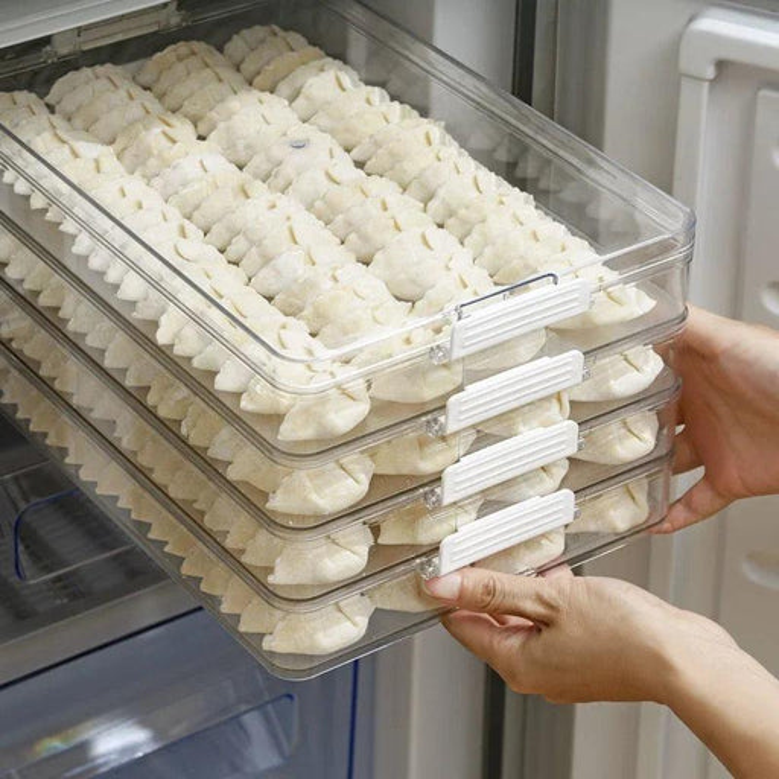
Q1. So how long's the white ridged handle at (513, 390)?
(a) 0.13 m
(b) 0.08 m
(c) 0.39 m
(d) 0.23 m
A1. (b)

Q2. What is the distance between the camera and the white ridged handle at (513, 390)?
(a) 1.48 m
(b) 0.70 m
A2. (a)

